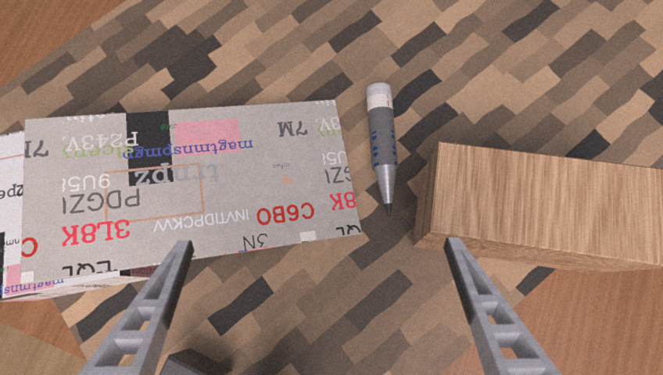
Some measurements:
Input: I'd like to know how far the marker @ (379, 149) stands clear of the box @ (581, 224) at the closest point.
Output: approx. 15 mm
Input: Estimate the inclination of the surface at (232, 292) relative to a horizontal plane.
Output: approx. 0 degrees
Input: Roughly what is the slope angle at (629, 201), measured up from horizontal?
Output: approx. 0 degrees
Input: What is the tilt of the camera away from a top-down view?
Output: approx. 15 degrees
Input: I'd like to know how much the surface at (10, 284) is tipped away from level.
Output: approx. 0 degrees
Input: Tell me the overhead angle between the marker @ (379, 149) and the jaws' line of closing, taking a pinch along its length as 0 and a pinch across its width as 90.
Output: approx. 88 degrees
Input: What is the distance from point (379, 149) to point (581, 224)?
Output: approx. 112 mm
